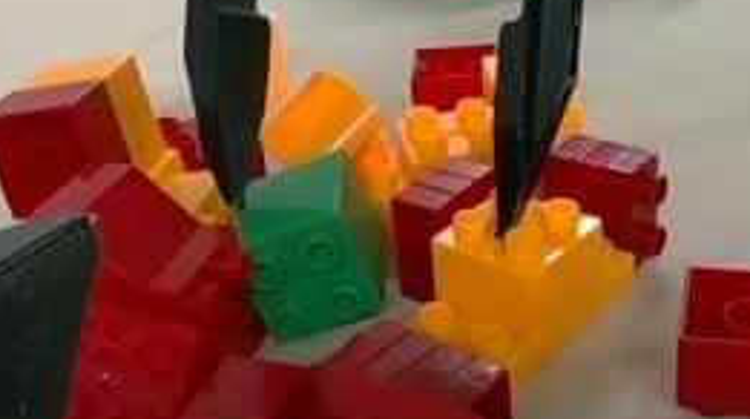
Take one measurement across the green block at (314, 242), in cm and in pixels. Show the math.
Actual size: about 4.3 cm
Opposite edges: (295, 166), (336, 327)
Apparent size = sqrt((336 - 295)^2 + (327 - 166)^2) = 166 px
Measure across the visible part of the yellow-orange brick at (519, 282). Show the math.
Actual size: about 4.2 cm
Opposite edges: (454, 217), (574, 337)
Apparent size = sqrt((574 - 454)^2 + (337 - 217)^2) = 170 px
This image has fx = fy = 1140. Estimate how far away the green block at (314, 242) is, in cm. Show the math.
Depth = focal length * actual size / apparent size = 1140 * 4.3 / 166 = 29.5 cm
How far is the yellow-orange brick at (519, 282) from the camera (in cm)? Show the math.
Depth = focal length * actual size / apparent size = 1140 * 4.2 / 170 = 28.2 cm
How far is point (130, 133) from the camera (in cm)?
32.3
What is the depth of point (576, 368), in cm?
28.1
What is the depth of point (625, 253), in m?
0.30
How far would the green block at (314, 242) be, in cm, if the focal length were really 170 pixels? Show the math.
Depth = focal length * actual size / apparent size = 170 * 4.3 / 166 = 4.4 cm
